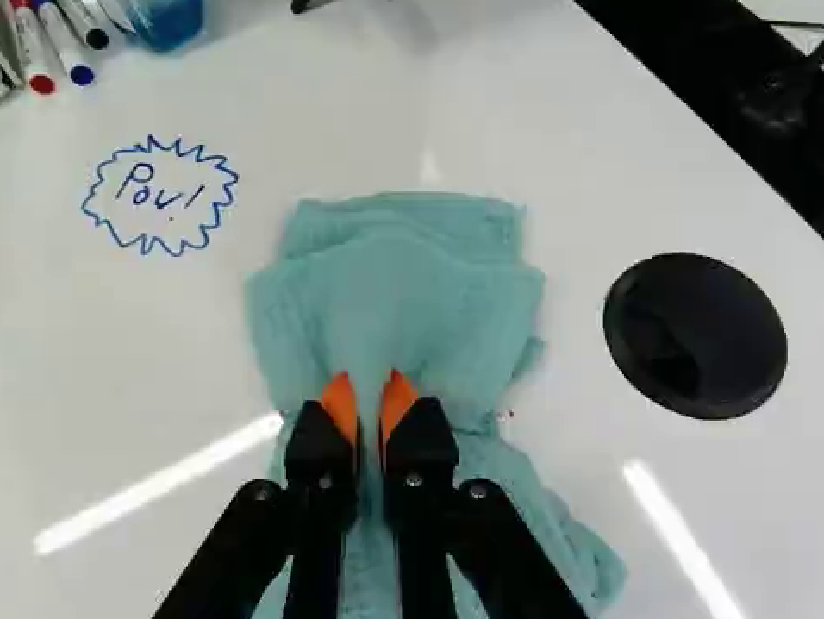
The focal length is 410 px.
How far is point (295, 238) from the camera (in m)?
0.242
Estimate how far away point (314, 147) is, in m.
0.277
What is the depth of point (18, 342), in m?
0.255
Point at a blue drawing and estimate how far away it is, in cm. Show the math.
Pixel: (159, 199)
Edge pixels: (137, 252), (184, 140)
Size in the image = sqrt((184 - 137)^2 + (252 - 140)^2) = 121 px
Actual size ≈ 8.7 cm
Depth = focal length * actual size / size in the image = 410 * 8.7 / 121 = 29.5 cm
